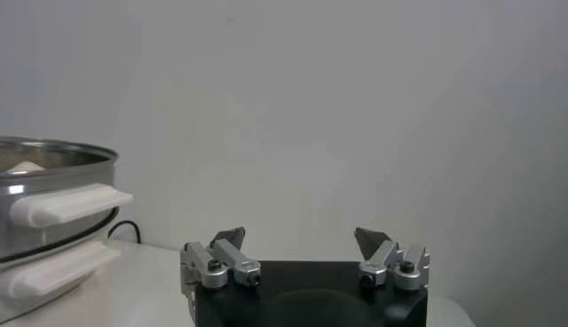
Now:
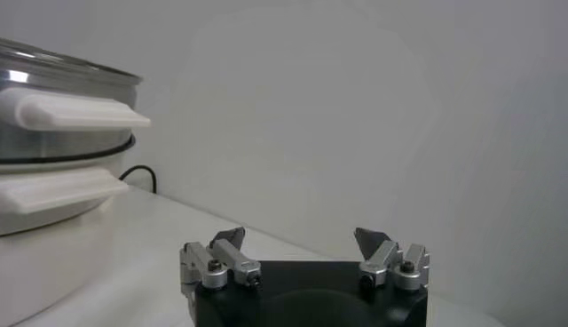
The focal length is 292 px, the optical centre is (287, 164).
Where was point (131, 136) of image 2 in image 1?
[114, 204]
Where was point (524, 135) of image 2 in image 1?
[445, 145]
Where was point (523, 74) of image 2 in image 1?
[434, 96]
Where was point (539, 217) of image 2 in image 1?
[470, 209]
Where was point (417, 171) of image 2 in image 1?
[367, 188]
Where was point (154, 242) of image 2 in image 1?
[147, 291]
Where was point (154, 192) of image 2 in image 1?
[139, 242]
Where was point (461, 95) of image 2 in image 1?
[390, 119]
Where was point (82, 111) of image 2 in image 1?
[77, 205]
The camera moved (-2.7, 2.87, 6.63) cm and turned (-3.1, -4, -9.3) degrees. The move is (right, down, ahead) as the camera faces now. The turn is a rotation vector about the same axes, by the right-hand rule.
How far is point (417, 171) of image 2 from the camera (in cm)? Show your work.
In image 1: (367, 188)
Lens distortion: small
Corrected for the turn = (367, 188) rotated by (3.1, 4, 9.3) degrees = (385, 187)
Disparity in x = 385 - 417 = -32 px
Pixels from centre = 385 - 287 = 98 px
Depth = (focal length × move right - pixels from centre × move ahead) / disparity = (292 × (-2.7) - 98 × 6.63) / (-32) = (-788.4 - 649.74) / (-32) = -1438.14 / (-32) = 44.9 cm
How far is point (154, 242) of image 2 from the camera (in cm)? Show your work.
In image 1: (147, 291)
Lens distortion: small
Corrected for the turn = (147, 291) rotated by (3.1, 4, 9.3) degrees = (157, 248)
Disparity in y = 248 - 242 = 6 px, too small to triangulate
Depth ≈ 41.8 cm
